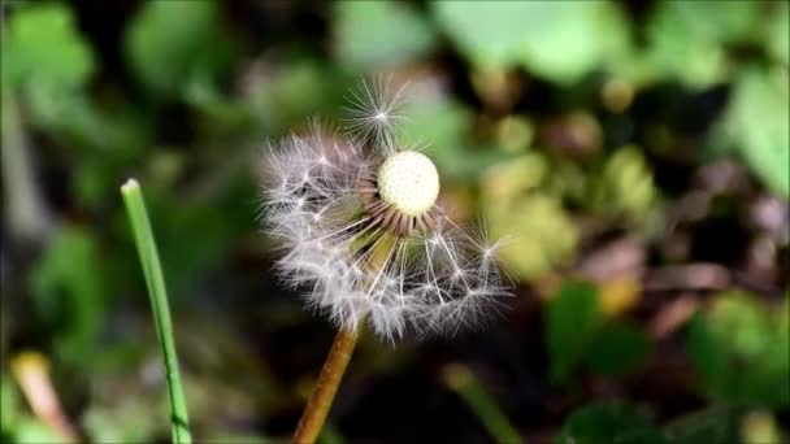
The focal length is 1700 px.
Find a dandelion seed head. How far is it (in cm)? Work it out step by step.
Position in the image: (376, 230)
Edges: (295, 136), (461, 329)
Size in pixels = sqrt((461 - 295)^2 + (329 - 136)^2) = 255 px
Physical size: about 3.6 cm
Distance from the camera = focal length * physical size / size in pixels = 1700 * 3.6 / 255 = 24.0 cm
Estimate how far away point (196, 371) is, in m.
0.335
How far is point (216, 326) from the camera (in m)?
0.345
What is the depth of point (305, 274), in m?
0.240
